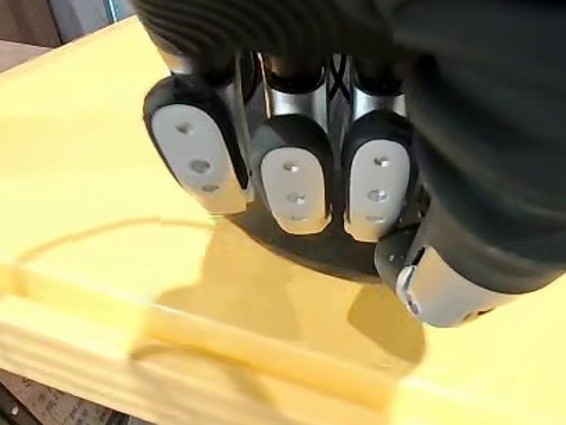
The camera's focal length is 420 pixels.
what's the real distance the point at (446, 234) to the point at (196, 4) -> Close to 5.5 cm.
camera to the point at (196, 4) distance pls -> Depth: 7.3 cm.
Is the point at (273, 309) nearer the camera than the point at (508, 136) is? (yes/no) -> no
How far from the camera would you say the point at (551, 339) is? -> The depth is 11.5 cm.
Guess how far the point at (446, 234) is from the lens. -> 6.9 cm or so.
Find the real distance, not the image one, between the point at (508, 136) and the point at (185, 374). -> Somewhere around 10.1 cm.
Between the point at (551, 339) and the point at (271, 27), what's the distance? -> Approximately 11.6 cm.
